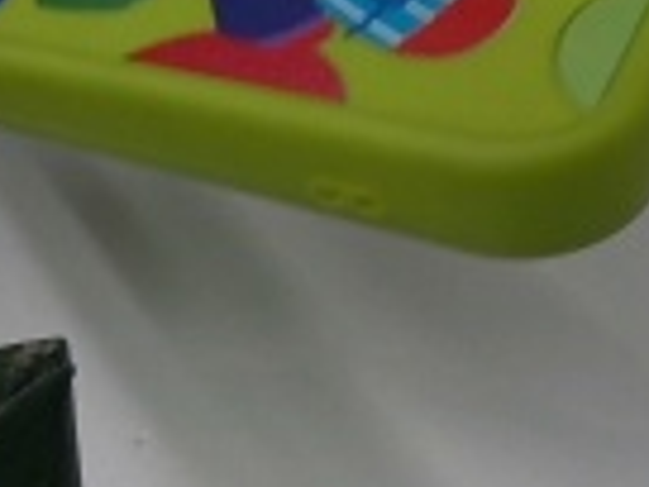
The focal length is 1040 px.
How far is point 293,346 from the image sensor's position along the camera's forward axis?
20.1cm

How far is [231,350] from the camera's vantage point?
204mm

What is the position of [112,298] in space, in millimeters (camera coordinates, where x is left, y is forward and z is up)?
(42, 221, -12)

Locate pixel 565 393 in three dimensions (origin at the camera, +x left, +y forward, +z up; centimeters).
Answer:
(-4.3, 17.9, -2.7)

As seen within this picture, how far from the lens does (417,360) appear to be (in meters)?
0.19

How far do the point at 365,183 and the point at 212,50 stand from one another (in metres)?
0.03

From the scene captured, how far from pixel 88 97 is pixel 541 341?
0.322 ft

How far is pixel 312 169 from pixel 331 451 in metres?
0.08

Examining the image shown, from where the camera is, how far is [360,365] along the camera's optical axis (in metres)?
0.19

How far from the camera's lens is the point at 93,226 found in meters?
0.24

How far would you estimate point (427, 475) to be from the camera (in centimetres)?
17.6

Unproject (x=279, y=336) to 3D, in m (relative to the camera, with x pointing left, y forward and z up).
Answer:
(0.008, 0.203, -0.018)

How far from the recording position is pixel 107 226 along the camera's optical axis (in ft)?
0.77

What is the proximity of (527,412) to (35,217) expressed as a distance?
12.2 cm

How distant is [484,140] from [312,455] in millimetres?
95

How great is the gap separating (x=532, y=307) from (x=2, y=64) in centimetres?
10.5

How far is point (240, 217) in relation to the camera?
0.744ft

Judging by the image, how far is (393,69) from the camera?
0.12 meters
